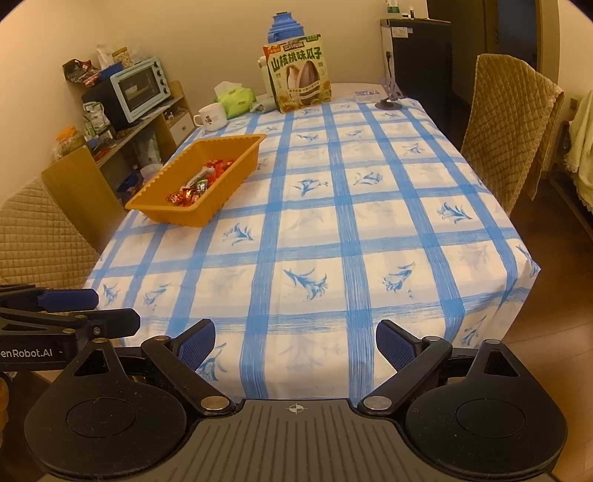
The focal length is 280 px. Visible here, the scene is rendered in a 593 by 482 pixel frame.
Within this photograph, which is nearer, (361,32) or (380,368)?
(380,368)

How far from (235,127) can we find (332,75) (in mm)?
855

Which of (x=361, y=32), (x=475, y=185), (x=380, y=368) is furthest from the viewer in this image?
(x=361, y=32)

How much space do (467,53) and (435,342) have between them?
3.33 m

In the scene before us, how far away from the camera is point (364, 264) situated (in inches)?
14.16

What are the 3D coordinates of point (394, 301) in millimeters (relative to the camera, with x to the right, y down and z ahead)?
(116, 54, 313)

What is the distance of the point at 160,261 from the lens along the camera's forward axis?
1.446 feet

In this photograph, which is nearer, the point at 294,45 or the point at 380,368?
the point at 380,368

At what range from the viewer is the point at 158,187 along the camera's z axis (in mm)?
541

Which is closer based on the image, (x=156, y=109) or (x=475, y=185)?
(x=475, y=185)

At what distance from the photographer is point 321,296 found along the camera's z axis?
33.8 centimetres

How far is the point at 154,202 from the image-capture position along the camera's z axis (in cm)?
53.7

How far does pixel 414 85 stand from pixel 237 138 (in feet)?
3.14

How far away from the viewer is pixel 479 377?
5.9 cm

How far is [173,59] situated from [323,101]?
44.61 inches

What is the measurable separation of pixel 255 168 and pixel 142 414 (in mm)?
591

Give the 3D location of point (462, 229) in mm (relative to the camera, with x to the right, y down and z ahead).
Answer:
(252, -41, 367)

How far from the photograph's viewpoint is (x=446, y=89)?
0.99 meters

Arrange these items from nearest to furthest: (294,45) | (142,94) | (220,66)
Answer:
(294,45)
(142,94)
(220,66)

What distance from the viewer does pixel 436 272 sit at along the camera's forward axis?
0.33m

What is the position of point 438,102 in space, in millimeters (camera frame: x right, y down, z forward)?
(668, -728, 1037)

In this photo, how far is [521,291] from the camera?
1.054ft

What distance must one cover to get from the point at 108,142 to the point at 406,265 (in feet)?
4.31
